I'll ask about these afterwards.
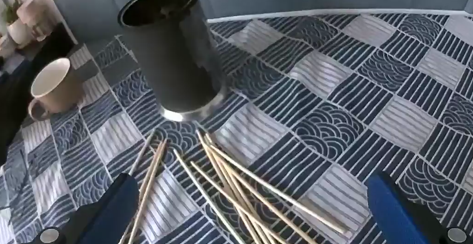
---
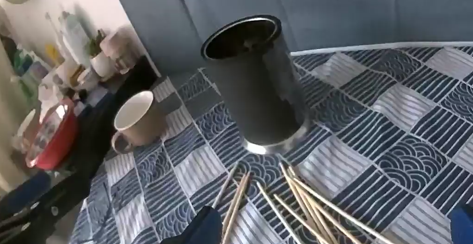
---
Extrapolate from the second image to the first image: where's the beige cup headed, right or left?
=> left
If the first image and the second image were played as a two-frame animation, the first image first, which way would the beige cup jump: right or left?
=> right
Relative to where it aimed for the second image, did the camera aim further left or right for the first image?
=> right
